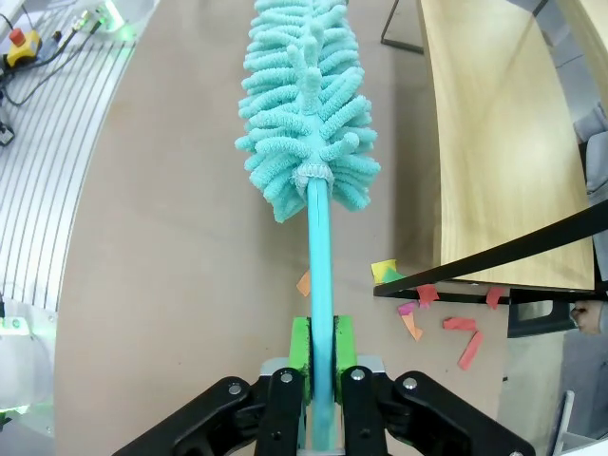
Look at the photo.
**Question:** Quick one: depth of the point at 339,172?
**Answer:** 0.162 metres

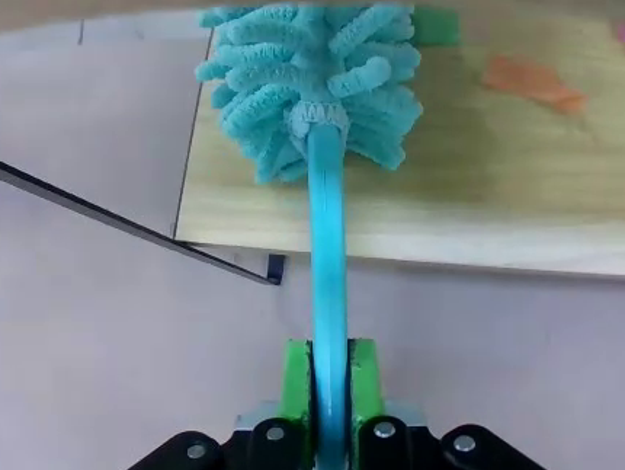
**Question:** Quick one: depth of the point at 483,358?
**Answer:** 0.330 metres

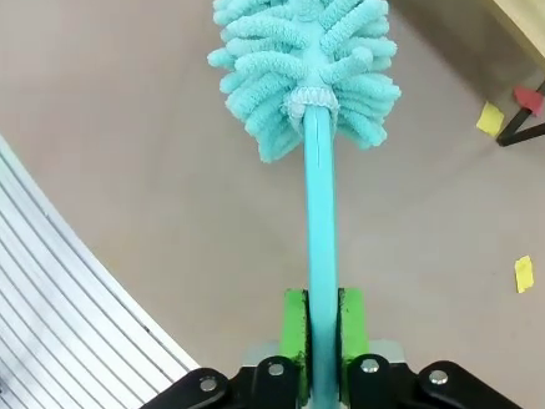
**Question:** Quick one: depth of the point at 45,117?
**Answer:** 0.472 metres

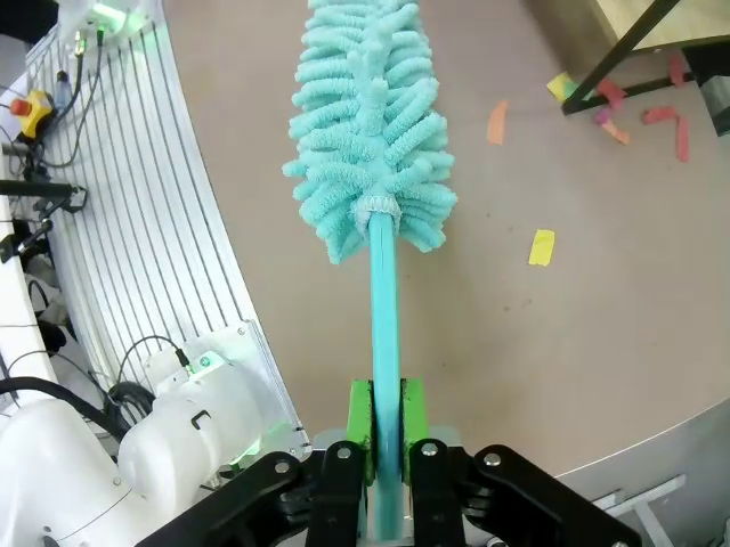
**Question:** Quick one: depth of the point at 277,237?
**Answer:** 0.465 metres

